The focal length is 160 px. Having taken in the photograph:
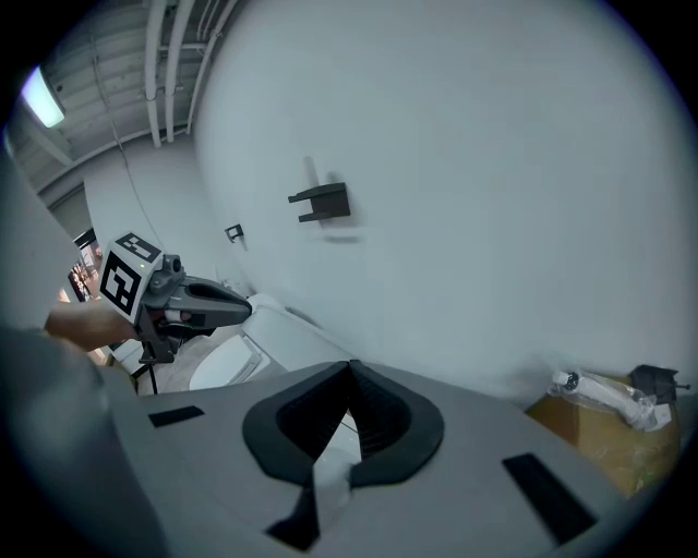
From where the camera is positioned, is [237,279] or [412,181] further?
[237,279]

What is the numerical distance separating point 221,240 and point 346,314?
215.9 centimetres

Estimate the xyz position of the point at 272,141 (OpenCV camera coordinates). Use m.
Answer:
(-0.314, -0.567, 0.511)

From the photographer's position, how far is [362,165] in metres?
0.37

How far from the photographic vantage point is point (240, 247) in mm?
1415

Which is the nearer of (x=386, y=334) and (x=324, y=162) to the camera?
(x=324, y=162)

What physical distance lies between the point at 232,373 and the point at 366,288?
807mm

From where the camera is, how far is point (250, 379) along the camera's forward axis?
72.3cm

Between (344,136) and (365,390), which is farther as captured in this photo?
(344,136)

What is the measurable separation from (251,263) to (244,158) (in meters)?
0.92

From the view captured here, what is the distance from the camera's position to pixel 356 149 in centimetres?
36.0

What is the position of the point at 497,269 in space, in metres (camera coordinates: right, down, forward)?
(0.328, -0.025, 0.292)

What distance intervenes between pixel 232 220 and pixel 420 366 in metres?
1.72

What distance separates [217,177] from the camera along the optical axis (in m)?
1.08

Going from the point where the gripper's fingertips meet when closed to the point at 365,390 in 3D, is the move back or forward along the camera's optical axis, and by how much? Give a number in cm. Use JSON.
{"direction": "back", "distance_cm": 2.3}

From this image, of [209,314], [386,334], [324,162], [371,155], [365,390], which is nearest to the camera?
[365,390]

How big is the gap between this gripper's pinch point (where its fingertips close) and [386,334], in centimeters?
57.7

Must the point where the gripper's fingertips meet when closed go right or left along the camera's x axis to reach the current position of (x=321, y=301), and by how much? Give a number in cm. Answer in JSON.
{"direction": "left", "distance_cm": 14.2}

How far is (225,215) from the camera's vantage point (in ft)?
4.38

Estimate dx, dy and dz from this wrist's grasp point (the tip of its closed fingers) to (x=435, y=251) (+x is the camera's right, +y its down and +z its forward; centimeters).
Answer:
(21.6, -12.6, 26.5)

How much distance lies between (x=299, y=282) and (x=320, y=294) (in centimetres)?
17.0

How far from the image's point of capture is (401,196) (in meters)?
0.36

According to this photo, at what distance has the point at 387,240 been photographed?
44.3 centimetres

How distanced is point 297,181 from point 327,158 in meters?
0.18

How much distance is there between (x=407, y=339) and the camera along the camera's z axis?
57.6 centimetres

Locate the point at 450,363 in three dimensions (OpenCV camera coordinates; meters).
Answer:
(0.356, 0.291, 0.492)

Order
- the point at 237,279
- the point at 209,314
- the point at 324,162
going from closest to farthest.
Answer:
the point at 209,314 → the point at 324,162 → the point at 237,279
